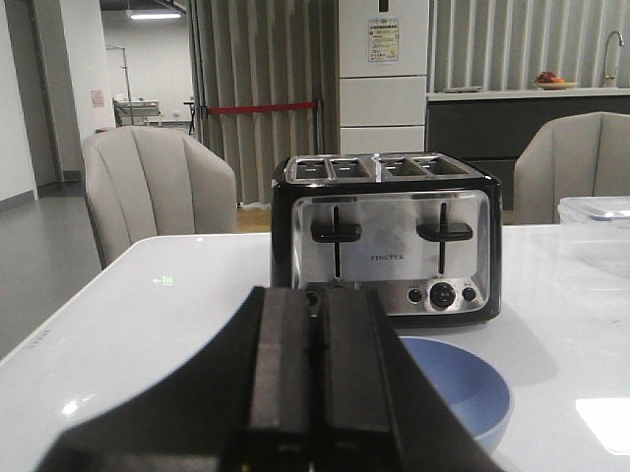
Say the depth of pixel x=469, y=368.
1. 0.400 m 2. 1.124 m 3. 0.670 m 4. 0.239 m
1
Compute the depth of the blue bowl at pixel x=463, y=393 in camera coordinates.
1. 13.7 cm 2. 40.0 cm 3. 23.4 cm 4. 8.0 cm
2
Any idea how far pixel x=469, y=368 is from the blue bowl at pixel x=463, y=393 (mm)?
22 mm
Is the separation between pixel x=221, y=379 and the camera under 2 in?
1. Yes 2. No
2
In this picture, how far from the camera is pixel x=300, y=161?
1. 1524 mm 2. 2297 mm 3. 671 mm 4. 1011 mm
3
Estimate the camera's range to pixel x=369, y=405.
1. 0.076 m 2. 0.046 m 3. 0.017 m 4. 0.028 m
1
